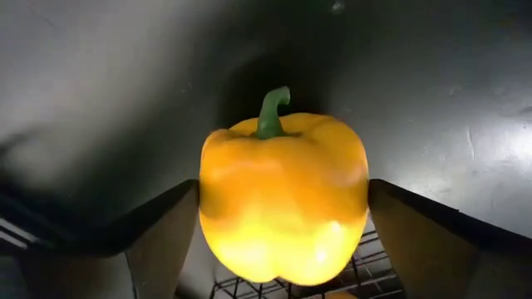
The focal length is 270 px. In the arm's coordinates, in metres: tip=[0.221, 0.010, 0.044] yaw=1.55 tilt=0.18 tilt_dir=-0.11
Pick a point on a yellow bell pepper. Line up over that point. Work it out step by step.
Yellow bell pepper: at (283, 199)
Spot straight below the gripper: (291, 195)
Gap right in the image ≈ -0.004 m
Gap up in the image ≈ 0.008 m
Image right, in the arm's axes = (cos(yaw), sin(yaw)) = (cos(1.55), sin(1.55)) = (0.021, 1.000)
Image up, in the arm's axes = (-sin(yaw), cos(yaw)) = (-1.000, 0.021)
Move = gap right × image right + gap up × image up = -0.004 × (0.021, 1.000) + 0.008 × (-1.000, 0.021) = (-0.008, -0.004) m
Target = tip + move = (0.221, 0.010) + (-0.008, -0.004) = (0.213, 0.006) m
Length of the move = √((-0.008)² + (-0.004)²) = 0.009 m
Lined up already (within 0.02 m)? 0.009 < 0.02, so yes
